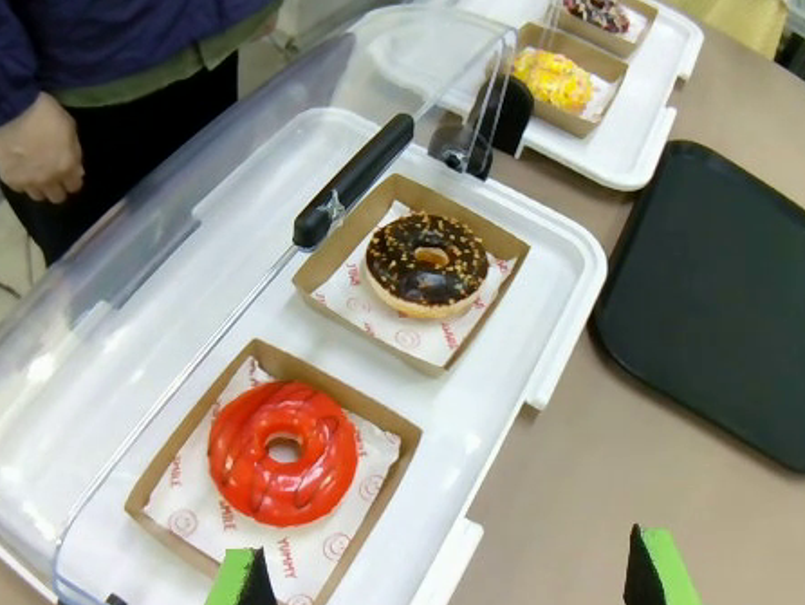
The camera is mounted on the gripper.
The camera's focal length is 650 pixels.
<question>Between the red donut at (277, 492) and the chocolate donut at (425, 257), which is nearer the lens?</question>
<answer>The red donut.</answer>
